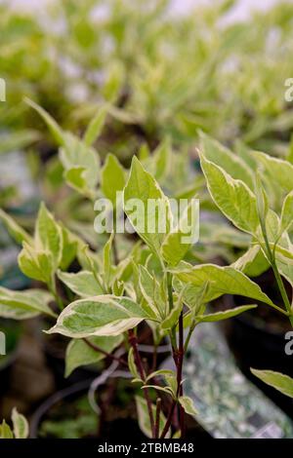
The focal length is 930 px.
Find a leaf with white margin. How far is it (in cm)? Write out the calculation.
Location: (99, 317)
Edge pixels: (47, 331), (144, 311)
Apparent span = sqrt((144 - 47)^2 + (331 - 311)^2) = 99 px
True span: about 6.9 cm
Distance from the camera = focal length * true span / apparent span = 930 * 6.9 / 99 = 64.8 cm
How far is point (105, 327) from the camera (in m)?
0.639
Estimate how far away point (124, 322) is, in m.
0.642
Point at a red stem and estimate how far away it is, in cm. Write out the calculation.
Location: (143, 376)
Edge pixels: (131, 329), (153, 438)
Apparent span = sqrt((153 - 131)^2 + (438 - 329)^2) = 111 px
True span: about 8.3 cm
Distance from the camera = focal length * true span / apparent span = 930 * 8.3 / 111 = 69.5 cm
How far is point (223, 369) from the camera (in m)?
0.945
